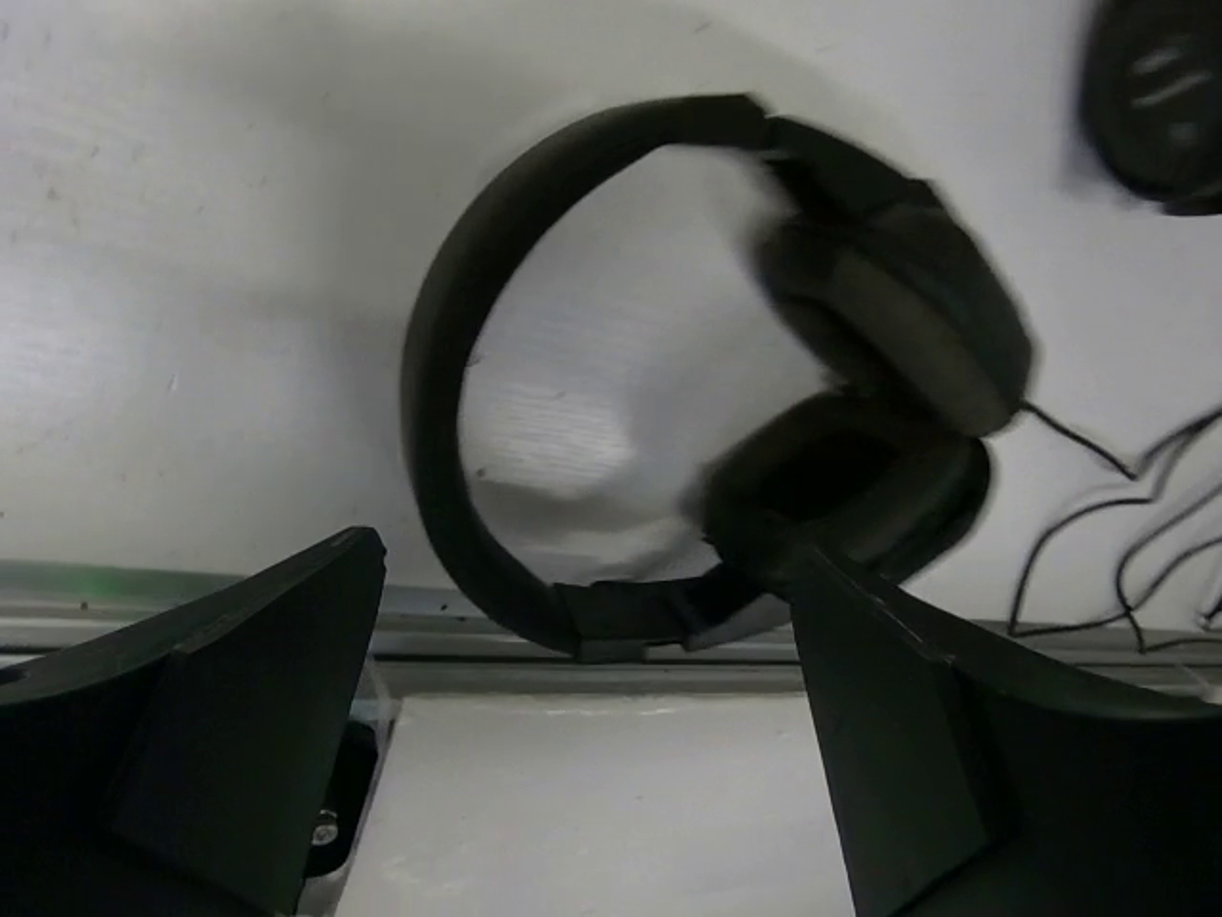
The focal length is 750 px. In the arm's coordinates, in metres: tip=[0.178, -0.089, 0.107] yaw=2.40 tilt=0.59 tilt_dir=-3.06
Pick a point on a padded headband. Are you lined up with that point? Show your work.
Padded headband: pixel (604, 621)
Going straight down, the gripper lands at: (464, 392)
Offset right in the picture: about 0.029 m
Offset up in the picture: about -0.069 m
Picture right, in the arm's axes = (cos(yaw), sin(yaw)) = (cos(2.40), sin(2.40)) = (-0.737, 0.675)
Picture up, in the arm's axes = (-sin(yaw), cos(yaw)) = (-0.675, -0.737)
Move = offset right * picture right + offset up * picture up = 0.029 * (-0.737, 0.675) + (-0.069) * (-0.675, -0.737) = (0.025, 0.070) m
Goal = tip + move = (0.178, -0.089) + (0.025, 0.070) = (0.203, -0.019) m
Length of the move = sqrt(0.025^2 + 0.070^2) = 0.074 m
Lined up (within 0.02 m)? 0.074 >= 0.02, so no
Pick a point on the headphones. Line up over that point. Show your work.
Headphones: pixel (871, 469)
Going straight down, the gripper lands at: (464, 392)
Offset right in the picture: about 0.116 m
Offset up in the picture: about -0.026 m
Picture right, in the arm's axes = (cos(yaw), sin(yaw)) = (cos(2.40), sin(2.40)) = (-0.737, 0.675)
Picture up, in the arm's axes = (-sin(yaw), cos(yaw)) = (-0.675, -0.737)
Move = offset right * picture right + offset up * picture up = 0.116 * (-0.737, 0.675) + (-0.026) * (-0.675, -0.737) = (-0.068, 0.097) m
Goal = tip + move = (0.178, -0.089) + (-0.068, 0.097) = (0.110, 0.008) m
Length of the move = sqrt((-0.068)^2 + 0.097^2) = 0.118 m
Lined up before the move (within 0.02 m)? 0.118 >= 0.02, so no
